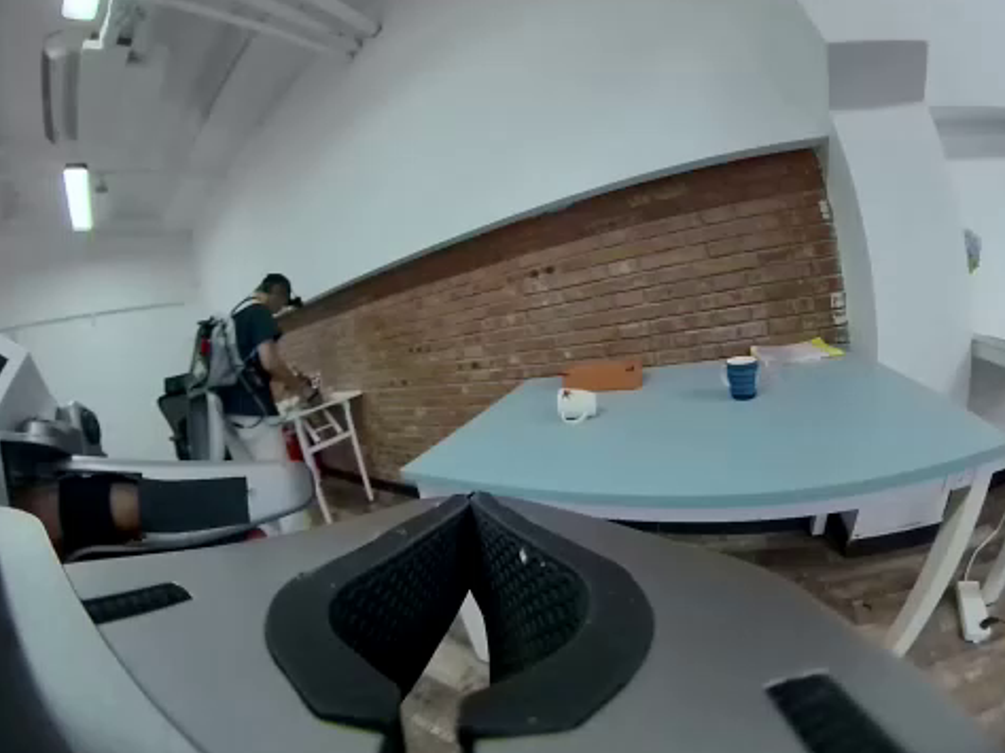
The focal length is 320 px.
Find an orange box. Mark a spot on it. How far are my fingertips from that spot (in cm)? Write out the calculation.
Where the fingertips would meet: pixel (448, 491), depth ≈ 10.7 cm
Orange box: pixel (613, 376), depth ≈ 92.6 cm
Forward = object depth − fingertip depth = 92.6 − 10.7 = 81.9 cm
Right of the fingertips ≈ 45.1 cm
Down from the fingertips ≈ 5.5 cm
Total distance = √(forward² + right² + down²) = √(81.9² + 45.1² + 5.5²) = 93.7 cm
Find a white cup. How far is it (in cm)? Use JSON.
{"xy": [575, 401], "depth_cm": 77.5}
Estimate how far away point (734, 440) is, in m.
0.47
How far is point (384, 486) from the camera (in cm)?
212.6
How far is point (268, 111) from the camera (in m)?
2.17
